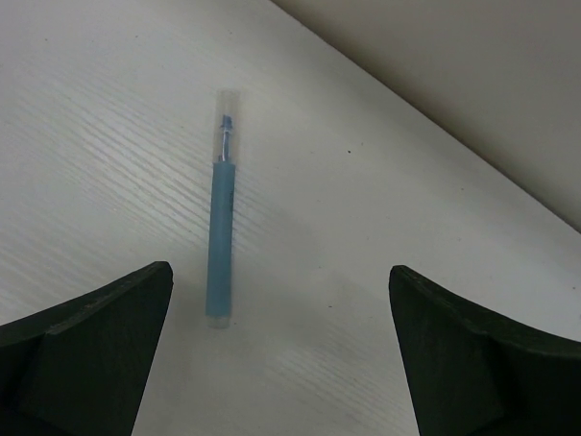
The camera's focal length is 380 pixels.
Input: Distance of the spot at (x=549, y=8) from camera < 20 cm?
A) No
B) Yes
Output: B
Input: Distance of the spot at (x=555, y=175) from camera < 40 cm?
A) Yes
B) No
Output: A
Input: Distance of the spot at (x=458, y=12) from camera < 7 cm?
A) No
B) Yes
Output: A
Input: Distance of the spot at (x=198, y=24) from camera < 9 cm?
A) Yes
B) No
Output: B
Input: Distance of the spot at (x=448, y=167) from camera < 10 cm?
A) No
B) Yes
Output: A
Input: Distance of the spot at (x=239, y=81) from camera < 30 cm?
A) No
B) Yes
Output: B
Input: how far away is the spot at (x=448, y=167) from the spot at (x=198, y=24)
A) 16 cm
B) 25 cm
C) 7 cm
D) 10 cm
Output: A
